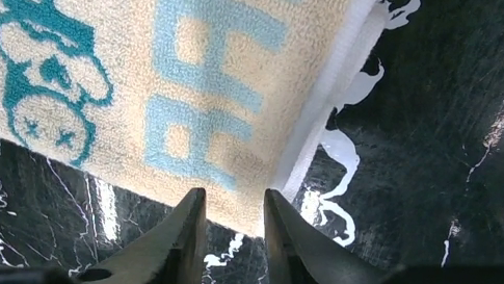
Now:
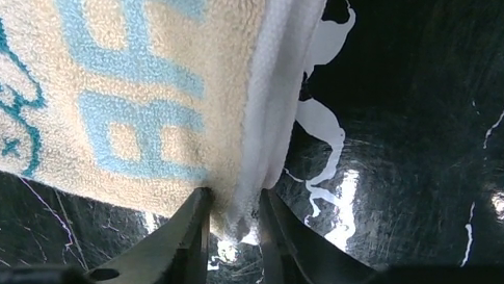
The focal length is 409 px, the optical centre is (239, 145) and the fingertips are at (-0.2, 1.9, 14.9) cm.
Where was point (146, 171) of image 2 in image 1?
[188, 169]
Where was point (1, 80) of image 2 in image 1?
[73, 79]
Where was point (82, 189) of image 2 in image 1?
[124, 182]
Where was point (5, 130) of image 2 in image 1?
[63, 123]
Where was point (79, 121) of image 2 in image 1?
[142, 120]
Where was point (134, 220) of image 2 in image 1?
[154, 216]
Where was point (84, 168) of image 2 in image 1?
[131, 163]
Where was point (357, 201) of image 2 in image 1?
[360, 215]
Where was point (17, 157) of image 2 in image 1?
[69, 148]
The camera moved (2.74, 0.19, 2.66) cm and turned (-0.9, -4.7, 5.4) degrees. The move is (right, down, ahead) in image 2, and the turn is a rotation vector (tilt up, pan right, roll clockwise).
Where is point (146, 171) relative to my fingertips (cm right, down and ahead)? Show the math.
Match in image 1: (188, 169)
Lens distortion: small
Without the rotation = (188, 169) rotated by (0.9, 4.7, -5.4) degrees = (224, 166)
Disparity in x = 224 - 146 = 78 px
Pixels from centre = 224 - 239 = -15 px
Depth = (focal length × move right - pixels from centre × move ahead) / disparity = (409 × 2.74 - (-15) × 2.66) / 78 = (1120.66 - (-39.9)) / 78 = 1160.56 / 78 = 14.9 cm
Right of the camera = (x - centre x) × depth / focal length = (146 - 239) × 14.9 / 409 = -3.4 cm
Down from the camera = (y - centre y) × depth / focal length = (171 - 145) × 14.9 / 409 = 0.9 cm
Offset = (right, down, depth) - fingertips = (-3.4, 0.9, 14.9) - (-0.2, 1.9, 14.9) = (-3.2, -1.0, 0.0) cm
Between the fingers? maybe
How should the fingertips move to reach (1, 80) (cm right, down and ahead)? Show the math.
Match in image 1: (73, 79)
Lens distortion: small
Without the rotation = (73, 79) rotated by (0.9, 4.7, -5.4) degrees = (105, 88)
Disparity in x = 105 - 1 = 104 px
Pixels from centre = 105 - 239 = -134 px
Depth = (focal length × move right - pixels from centre × move ahead) / disparity = (409 × 2.74 - (-134) × 2.66) / 104 = (1120.66 - (-356.44)) / 104 = 1477.1 / 104 = 14.2 cm
Right of the camera = (x - centre x) × depth / focal length = (1 - 239) × 14.2 / 409 = -8.3 cm
Down from the camera = (y - centre y) × depth / focal length = (80 - 145) × 14.2 / 409 = -2.3 cm
Offset = (right, down, depth) - fingertips = (-8.3, -2.3, 14.2) - (-0.2, 1.9, 14.9) = (-8.1, -4.2, -0.7) cm
Between the fingers? no
